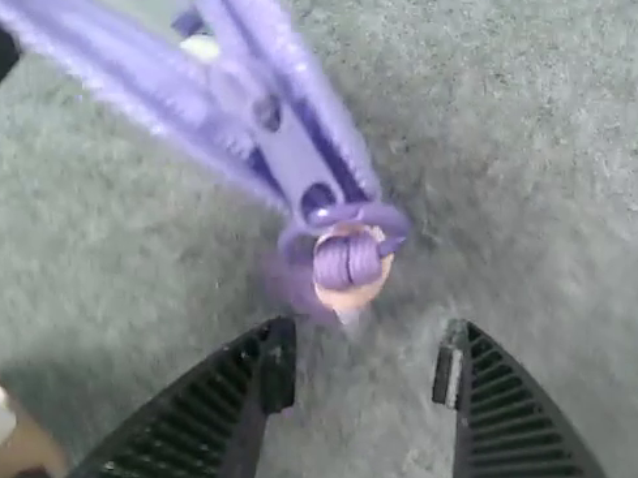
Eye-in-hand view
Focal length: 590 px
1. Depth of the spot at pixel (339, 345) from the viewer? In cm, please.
roughly 27.0 centimeters
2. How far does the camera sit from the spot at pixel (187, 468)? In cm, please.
roughly 8.7 centimeters
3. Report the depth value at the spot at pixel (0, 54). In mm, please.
roughly 153 millimeters
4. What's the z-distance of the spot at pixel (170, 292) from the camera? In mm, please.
roughly 275 millimeters
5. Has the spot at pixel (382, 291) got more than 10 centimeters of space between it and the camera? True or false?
true
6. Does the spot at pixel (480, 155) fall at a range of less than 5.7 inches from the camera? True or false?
false
